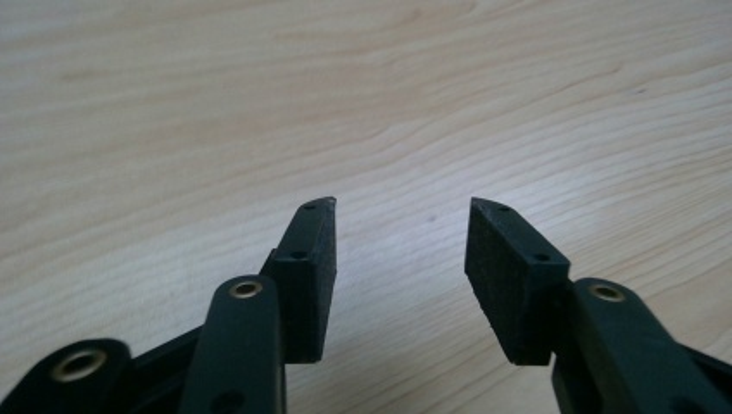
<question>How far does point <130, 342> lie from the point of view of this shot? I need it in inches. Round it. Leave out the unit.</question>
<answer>5</answer>
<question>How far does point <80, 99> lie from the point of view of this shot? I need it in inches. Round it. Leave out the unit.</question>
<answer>8</answer>
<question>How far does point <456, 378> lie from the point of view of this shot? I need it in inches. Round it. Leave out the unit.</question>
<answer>5</answer>
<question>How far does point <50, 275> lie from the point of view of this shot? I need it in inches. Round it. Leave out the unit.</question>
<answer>6</answer>
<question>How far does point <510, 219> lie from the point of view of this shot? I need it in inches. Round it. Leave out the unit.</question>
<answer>3</answer>
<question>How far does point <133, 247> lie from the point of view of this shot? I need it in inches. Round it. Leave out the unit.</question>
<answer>6</answer>
